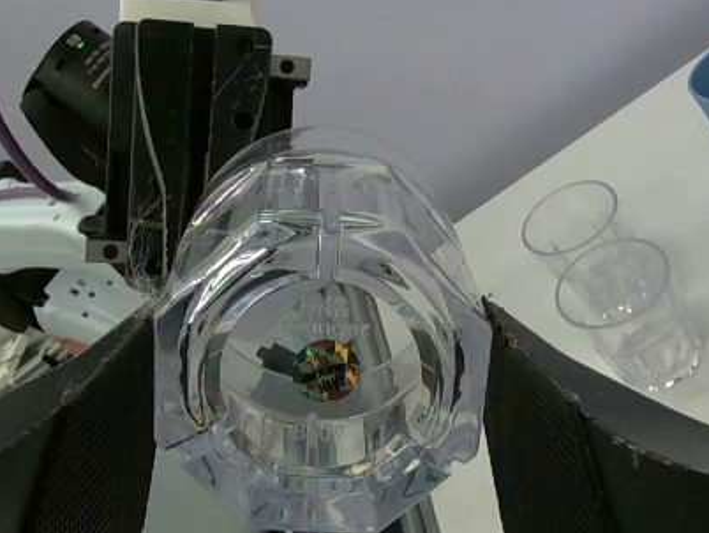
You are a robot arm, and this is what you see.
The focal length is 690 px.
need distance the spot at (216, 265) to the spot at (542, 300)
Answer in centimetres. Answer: 57.0
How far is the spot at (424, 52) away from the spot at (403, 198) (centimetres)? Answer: 66.4
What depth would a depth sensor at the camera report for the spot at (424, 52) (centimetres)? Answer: 77.0
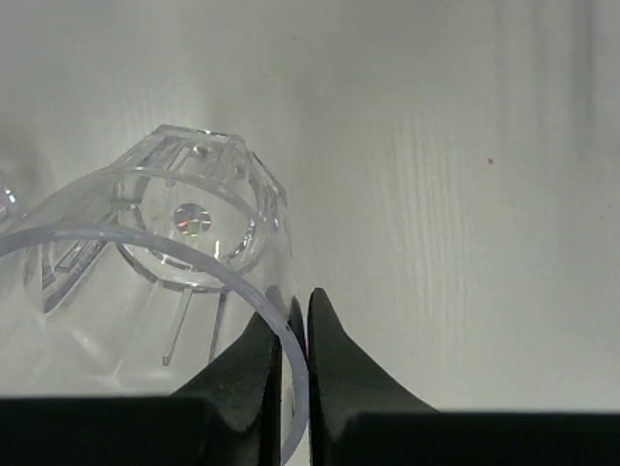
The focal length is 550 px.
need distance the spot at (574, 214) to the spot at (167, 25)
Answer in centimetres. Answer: 26.3
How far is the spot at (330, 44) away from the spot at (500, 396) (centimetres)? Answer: 25.3
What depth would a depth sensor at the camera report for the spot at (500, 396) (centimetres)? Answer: 37.0
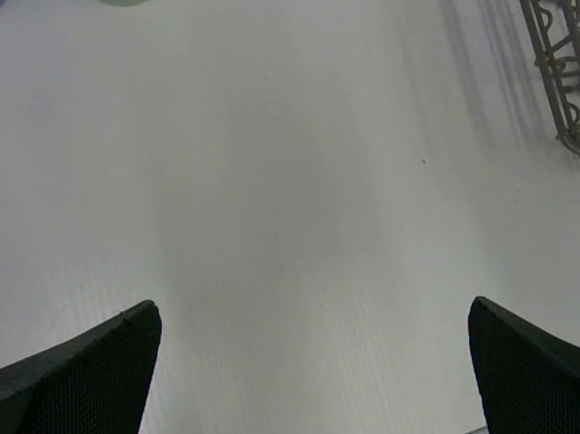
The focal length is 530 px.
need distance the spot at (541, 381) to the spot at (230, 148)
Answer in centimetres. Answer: 30.3
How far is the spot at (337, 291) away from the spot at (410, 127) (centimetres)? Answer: 13.9
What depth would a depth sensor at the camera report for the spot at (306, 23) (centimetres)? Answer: 40.0
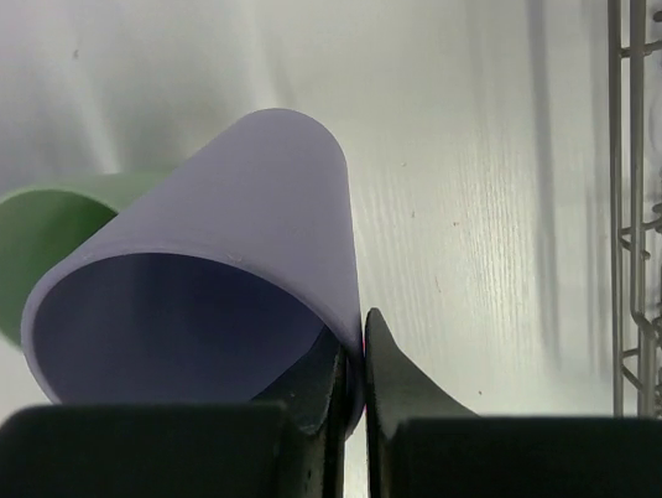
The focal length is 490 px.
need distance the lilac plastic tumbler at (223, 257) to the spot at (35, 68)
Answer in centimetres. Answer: 28.3
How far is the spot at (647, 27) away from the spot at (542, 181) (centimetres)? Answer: 10.6
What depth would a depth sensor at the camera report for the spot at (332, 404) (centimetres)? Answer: 7.8
